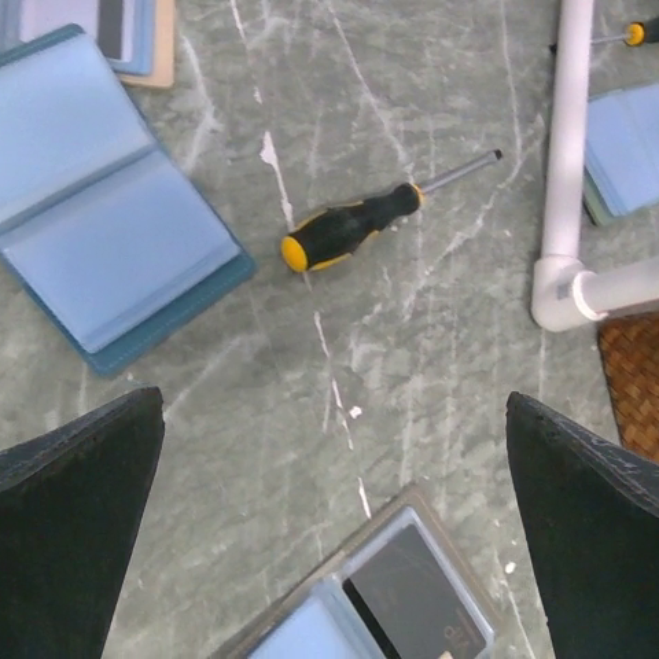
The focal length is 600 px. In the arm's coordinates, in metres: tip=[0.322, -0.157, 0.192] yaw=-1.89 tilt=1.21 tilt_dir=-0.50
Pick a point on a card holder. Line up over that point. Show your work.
Card holder: at (36, 147)
Going straight down, the gripper lands at: (193, 451)
Gap right in the picture ≈ -0.093 m
Gap up in the picture ≈ 0.140 m
Picture right, in the arm's axes = (cos(yaw), sin(yaw)) = (cos(-1.89), sin(-1.89)) = (-0.314, -0.949)
Picture up, in the arm's axes = (-sin(yaw), cos(yaw)) = (0.949, -0.314)
Move = gap right · picture right + gap up · picture up = -0.093 · (-0.314, -0.949) + 0.140 · (0.949, -0.314) = (0.162, 0.044) m
Target = tip + move = (0.322, -0.157) + (0.162, 0.044) = (0.484, -0.113) m
Distance to move = √(0.162² + 0.044²) = 0.168 m
Lined up to begin with (within 0.02 m)? 0.168 ≥ 0.02, so no
